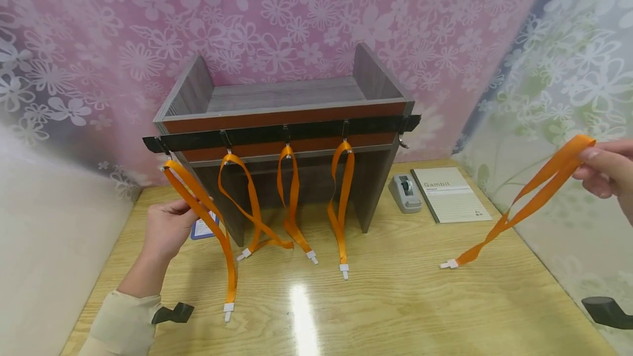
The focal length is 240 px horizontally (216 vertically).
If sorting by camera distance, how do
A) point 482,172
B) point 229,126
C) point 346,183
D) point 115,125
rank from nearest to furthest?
point 229,126 → point 346,183 → point 115,125 → point 482,172

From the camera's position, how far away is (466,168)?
73.2cm

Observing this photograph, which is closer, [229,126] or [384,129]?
[229,126]

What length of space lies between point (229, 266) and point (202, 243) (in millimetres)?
133

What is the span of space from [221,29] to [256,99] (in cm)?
13.9

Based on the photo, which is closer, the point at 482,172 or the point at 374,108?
the point at 374,108

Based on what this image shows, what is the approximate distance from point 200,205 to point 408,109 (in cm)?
35.1

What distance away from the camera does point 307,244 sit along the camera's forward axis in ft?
1.895

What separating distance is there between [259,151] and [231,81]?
0.772 ft

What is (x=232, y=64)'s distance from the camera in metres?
0.473

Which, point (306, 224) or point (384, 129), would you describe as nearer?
point (384, 129)

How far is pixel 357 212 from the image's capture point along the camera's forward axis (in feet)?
2.040

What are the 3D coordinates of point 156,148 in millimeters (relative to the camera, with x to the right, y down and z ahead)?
(-198, -42, 307)

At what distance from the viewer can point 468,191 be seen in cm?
68.2

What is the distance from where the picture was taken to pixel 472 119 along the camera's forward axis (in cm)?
66.5

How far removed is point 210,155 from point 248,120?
84mm

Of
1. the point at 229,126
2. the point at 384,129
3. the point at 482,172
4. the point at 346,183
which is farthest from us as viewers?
the point at 482,172

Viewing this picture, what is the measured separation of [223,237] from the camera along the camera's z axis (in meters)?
0.477

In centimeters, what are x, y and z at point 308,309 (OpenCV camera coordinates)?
(-0.4, 29.5, 48.1)

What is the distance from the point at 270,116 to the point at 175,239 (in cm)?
25.7

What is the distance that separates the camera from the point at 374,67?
1.261ft

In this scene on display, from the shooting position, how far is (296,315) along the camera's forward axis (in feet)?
1.544

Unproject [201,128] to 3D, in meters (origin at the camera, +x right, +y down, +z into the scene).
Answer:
(-0.135, -0.068, 0.294)
